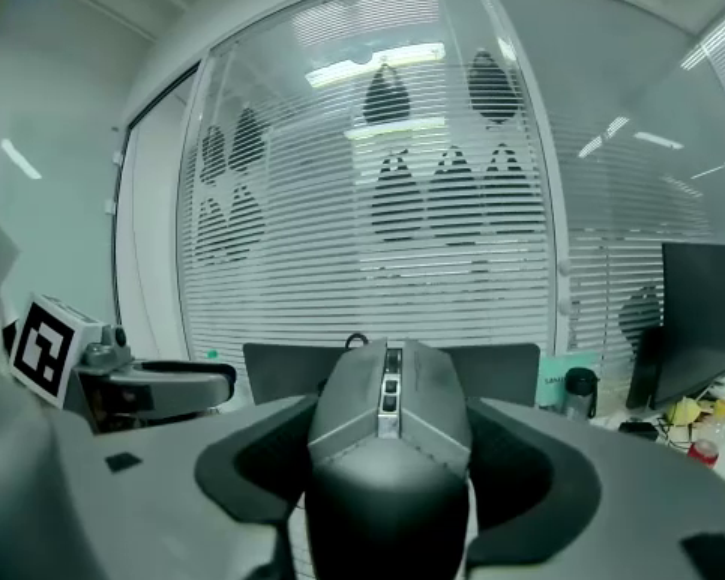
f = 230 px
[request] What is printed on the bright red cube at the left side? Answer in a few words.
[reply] The cube is white, with a black-and-white square marker.
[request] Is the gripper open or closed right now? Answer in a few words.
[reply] Partly open, around a mouse
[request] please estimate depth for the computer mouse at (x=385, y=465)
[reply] 0.076 metres
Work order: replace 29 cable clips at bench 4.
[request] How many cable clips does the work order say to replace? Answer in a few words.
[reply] 29 cable clips
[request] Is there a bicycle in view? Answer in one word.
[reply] No
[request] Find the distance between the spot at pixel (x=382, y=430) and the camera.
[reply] 0.085 metres
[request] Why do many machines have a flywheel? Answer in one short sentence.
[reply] A flywheel stores rotational energy and helps keep the machine's speed steady.
